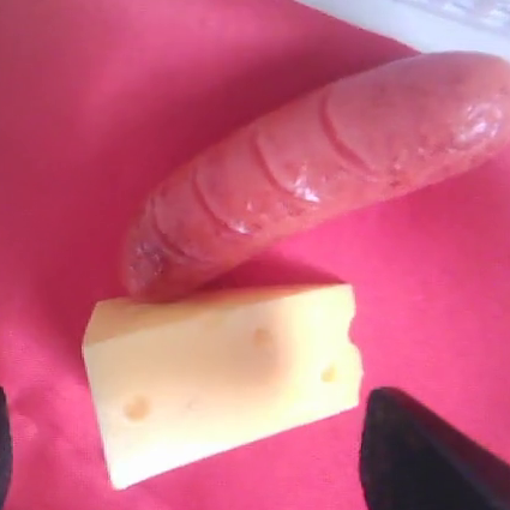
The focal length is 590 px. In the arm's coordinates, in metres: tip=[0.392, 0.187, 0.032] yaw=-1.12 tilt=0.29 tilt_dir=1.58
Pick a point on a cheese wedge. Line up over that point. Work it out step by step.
Cheese wedge: pixel (223, 378)
Going straight down, the gripper lands at: (204, 403)
Error right in the image: about 0.003 m
Error up in the image: about 0.004 m
Image right, in the arm's axes = (cos(yaw), sin(yaw)) = (cos(-1.12), sin(-1.12)) = (0.436, -0.900)
Image up, in the arm's axes = (-sin(yaw), cos(yaw)) = (0.900, 0.436)
Move = error right * image right + error up * image up = 0.003 * (0.436, -0.900) + 0.004 * (0.900, 0.436) = (0.005, -0.001) m
Goal = tip + move = (0.392, 0.187) + (0.005, -0.001) = (0.397, 0.186) m
Length of the move = sqrt(0.005^2 + (-0.001)^2) = 0.005 m
Lined up before the move (within 0.02 m)? 0.005 < 0.02, so yes
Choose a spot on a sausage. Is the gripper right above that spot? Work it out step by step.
Sausage: pixel (329, 162)
Going straight down, the gripper lands at: (204, 403)
Error right in the image: about 0.023 m
Error up in the image: about 0.054 m
Image right, in the arm's axes = (cos(yaw), sin(yaw)) = (cos(-1.12), sin(-1.12)) = (0.436, -0.900)
Image up, in the arm's axes = (-sin(yaw), cos(yaw)) = (0.900, 0.436)
Move = error right * image right + error up * image up = 0.023 * (0.436, -0.900) + 0.054 * (0.900, 0.436) = (0.059, 0.003) m
Goal = tip + move = (0.392, 0.187) + (0.059, 0.003) = (0.451, 0.190) m
Length of the move = sqrt(0.059^2 + 0.003^2) = 0.059 m
Lined up (within 0.02 m)? 0.059 >= 0.02, so no
